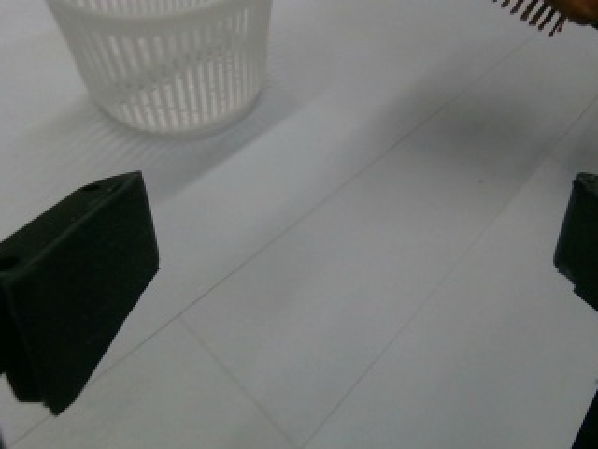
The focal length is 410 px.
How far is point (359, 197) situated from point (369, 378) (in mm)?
120

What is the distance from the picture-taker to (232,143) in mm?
290

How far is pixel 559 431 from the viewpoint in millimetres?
215

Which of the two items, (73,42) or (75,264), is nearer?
(75,264)

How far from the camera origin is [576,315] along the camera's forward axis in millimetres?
254

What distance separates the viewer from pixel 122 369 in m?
0.207

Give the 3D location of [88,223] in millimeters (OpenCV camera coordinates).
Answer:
(-34, 0, 69)

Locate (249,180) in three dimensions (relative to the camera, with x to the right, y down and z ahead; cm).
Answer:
(-3.2, -2.9, 27.6)

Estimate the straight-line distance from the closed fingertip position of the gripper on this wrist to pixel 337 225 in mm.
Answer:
160

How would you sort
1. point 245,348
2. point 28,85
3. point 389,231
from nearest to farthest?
point 245,348, point 389,231, point 28,85

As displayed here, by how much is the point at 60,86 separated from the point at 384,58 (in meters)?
0.259

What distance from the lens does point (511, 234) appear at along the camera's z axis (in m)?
0.281

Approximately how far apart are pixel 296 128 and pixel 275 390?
0.184 meters

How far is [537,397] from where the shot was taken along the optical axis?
223 mm

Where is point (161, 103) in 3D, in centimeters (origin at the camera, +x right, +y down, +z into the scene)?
(-8.4, -7.4, 25.6)

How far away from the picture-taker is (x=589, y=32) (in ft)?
1.478

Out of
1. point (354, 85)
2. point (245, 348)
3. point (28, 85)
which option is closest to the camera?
point (245, 348)

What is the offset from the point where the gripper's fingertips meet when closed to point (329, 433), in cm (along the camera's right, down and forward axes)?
(0.2, 10.9, 9.5)

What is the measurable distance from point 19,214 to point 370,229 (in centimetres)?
20.8

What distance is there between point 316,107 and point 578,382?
259mm

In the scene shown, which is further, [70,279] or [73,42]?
[73,42]

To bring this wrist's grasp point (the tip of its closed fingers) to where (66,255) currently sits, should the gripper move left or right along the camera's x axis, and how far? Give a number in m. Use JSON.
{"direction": "left", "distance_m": 0.049}

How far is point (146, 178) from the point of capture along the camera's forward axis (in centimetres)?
26.6

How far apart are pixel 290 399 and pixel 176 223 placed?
0.122m

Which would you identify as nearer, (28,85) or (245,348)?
(245,348)

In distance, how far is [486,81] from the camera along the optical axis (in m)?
0.370

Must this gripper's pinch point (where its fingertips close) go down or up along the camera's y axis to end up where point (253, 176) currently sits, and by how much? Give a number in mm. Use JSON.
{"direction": "up", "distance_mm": 28}
